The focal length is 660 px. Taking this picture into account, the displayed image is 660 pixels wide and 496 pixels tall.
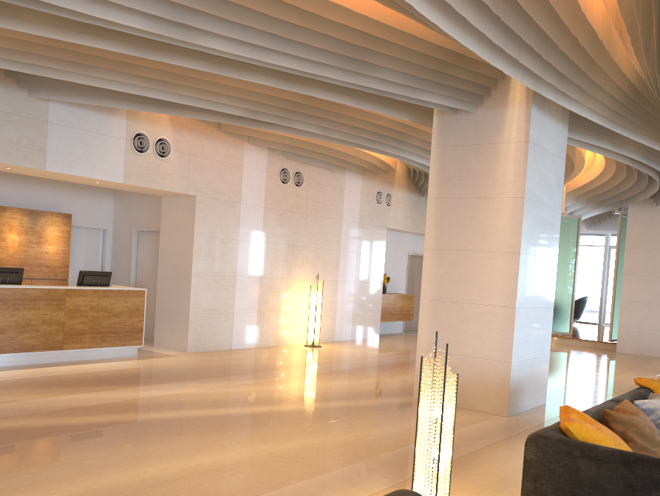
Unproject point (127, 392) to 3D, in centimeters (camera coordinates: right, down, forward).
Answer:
(-229, 164, 734)

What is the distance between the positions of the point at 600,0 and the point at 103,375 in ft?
22.9

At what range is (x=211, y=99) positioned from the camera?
8509mm

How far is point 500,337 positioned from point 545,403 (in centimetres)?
151

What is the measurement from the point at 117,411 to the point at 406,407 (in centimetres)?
322

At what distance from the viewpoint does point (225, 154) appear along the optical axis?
11.4 meters

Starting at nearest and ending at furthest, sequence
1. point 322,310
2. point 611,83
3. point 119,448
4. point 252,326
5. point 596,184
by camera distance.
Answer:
point 119,448 < point 611,83 < point 252,326 < point 322,310 < point 596,184

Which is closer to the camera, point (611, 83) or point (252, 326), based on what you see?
point (611, 83)

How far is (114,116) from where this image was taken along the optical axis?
9.66 meters

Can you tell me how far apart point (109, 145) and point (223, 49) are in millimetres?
4037

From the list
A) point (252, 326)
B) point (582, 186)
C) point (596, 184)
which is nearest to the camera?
point (252, 326)

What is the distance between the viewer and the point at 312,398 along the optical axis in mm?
7687

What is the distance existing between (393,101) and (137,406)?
15.4 feet

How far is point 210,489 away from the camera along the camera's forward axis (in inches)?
172

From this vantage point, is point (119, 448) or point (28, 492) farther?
point (119, 448)

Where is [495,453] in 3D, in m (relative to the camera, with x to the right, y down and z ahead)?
(1.49, 1.84, 5.76)

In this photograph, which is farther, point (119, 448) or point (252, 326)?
point (252, 326)

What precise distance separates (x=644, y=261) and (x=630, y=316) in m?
1.34

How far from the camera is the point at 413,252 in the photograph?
17.4m

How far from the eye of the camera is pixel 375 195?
49.2ft

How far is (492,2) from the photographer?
5296 millimetres

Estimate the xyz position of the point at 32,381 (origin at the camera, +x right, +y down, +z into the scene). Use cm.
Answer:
(-348, 156, 762)

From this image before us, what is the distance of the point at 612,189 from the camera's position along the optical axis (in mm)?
15332
